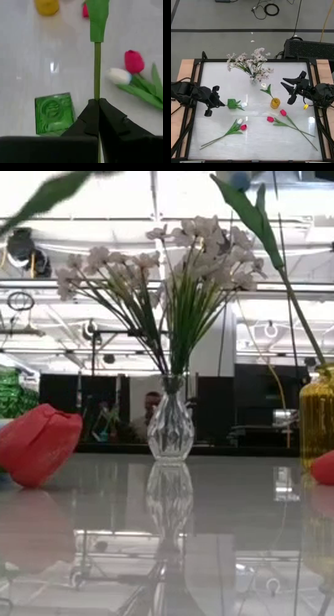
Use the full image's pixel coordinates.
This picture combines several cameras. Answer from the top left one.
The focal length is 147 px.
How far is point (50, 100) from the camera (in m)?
0.204
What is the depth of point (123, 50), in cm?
33.1
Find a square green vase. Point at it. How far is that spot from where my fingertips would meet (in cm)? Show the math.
Where the fingertips would meet: pixel (97, 108), depth ≈ 11.0 cm
Square green vase: pixel (54, 112), depth ≈ 19.5 cm
Forward = object depth − fingertip depth = 19.5 − 11.0 = 8.5 cm
Right of the fingertips ≈ -5.0 cm
Down from the fingertips ≈ 2.1 cm
Straight-line distance = √(forward² + right² + down²) = √(8.5² + (-5.0)² + 2.1²) = 10.1 cm
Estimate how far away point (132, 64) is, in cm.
28.0
